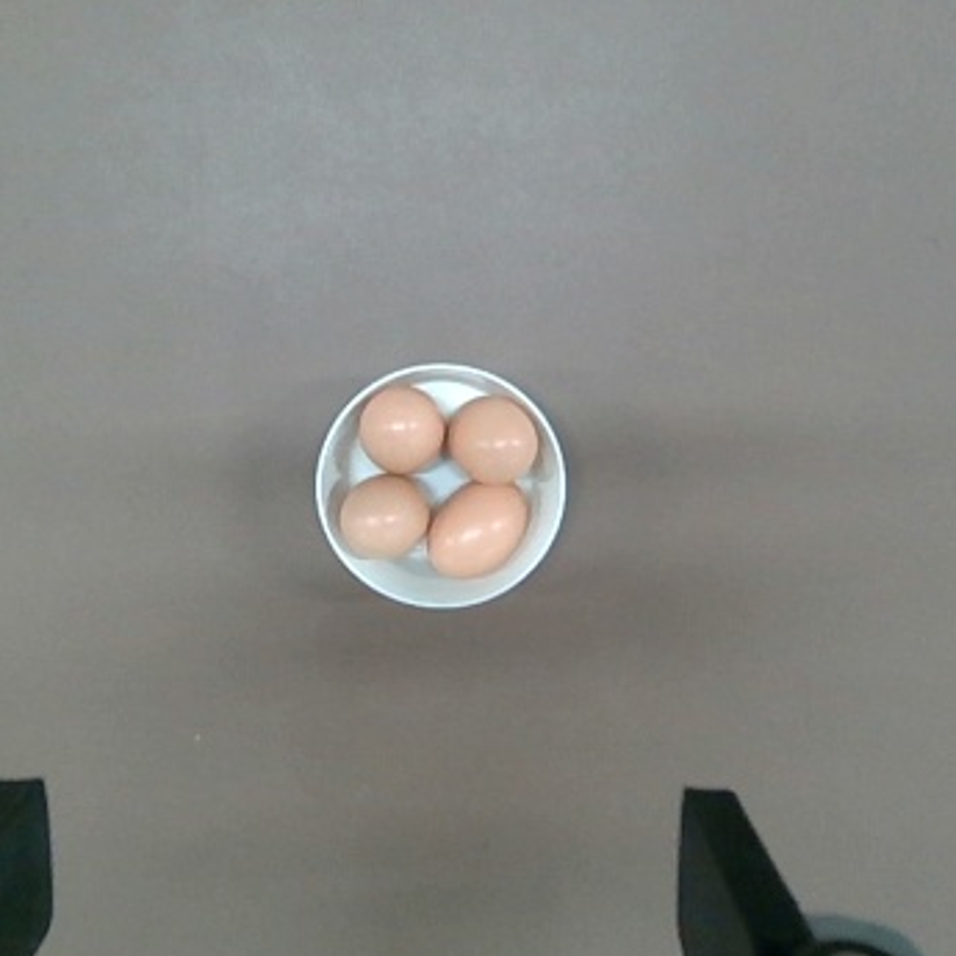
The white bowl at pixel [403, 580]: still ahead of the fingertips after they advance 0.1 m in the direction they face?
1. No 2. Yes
2
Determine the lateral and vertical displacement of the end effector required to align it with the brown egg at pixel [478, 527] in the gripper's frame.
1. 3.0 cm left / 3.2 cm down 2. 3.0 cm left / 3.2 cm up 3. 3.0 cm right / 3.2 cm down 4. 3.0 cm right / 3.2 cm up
3
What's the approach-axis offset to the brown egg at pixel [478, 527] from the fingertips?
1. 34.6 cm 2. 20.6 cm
1
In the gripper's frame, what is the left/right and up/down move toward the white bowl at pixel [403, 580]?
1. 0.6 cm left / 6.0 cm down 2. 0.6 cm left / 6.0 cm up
1
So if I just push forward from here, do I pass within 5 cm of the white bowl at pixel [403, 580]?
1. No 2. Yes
1
